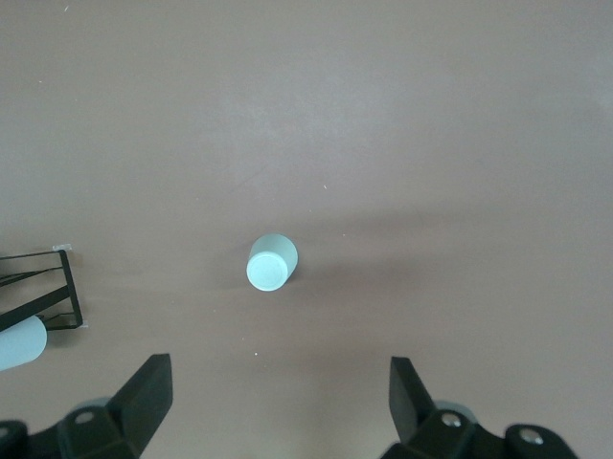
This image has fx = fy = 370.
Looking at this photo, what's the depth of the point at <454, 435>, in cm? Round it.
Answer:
10 cm.
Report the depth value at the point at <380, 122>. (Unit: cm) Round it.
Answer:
55 cm.
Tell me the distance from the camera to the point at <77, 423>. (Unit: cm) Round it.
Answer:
10 cm.
